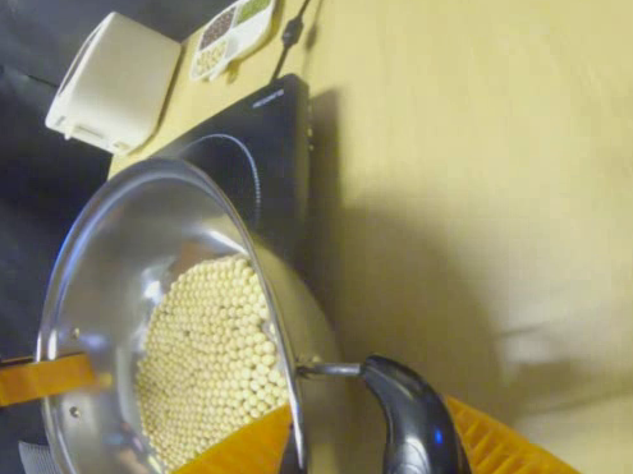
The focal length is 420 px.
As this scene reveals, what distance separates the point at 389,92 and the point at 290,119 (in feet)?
0.287

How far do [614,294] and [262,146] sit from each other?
10.94 inches

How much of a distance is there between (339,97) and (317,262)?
0.173 m

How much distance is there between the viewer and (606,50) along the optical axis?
8.10 inches

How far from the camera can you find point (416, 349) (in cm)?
25.0

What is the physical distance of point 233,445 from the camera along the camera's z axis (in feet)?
0.365

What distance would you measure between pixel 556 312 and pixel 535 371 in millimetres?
41

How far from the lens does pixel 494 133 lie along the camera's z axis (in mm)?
252

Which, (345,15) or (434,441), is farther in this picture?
(345,15)

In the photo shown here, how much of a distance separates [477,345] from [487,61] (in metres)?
0.235

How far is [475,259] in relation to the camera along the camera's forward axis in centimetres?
23.9

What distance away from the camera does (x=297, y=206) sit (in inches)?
11.31

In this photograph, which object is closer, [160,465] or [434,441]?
[434,441]

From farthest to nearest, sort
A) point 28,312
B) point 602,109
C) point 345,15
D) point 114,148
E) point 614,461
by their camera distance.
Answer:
point 28,312 → point 114,148 → point 345,15 → point 602,109 → point 614,461

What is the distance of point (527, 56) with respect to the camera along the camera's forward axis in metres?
0.246

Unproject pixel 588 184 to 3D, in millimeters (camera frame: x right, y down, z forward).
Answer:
(160, -36, 201)

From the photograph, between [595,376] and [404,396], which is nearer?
[404,396]

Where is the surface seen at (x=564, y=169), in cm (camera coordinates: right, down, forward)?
(15.0, -4.8, 21.4)

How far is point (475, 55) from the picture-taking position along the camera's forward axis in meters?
0.276

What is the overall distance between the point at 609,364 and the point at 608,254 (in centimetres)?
7.1

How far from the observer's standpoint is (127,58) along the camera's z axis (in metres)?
0.532

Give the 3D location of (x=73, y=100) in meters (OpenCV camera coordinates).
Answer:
(-0.346, -0.212, 0.468)

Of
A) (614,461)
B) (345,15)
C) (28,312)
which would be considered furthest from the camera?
(28,312)
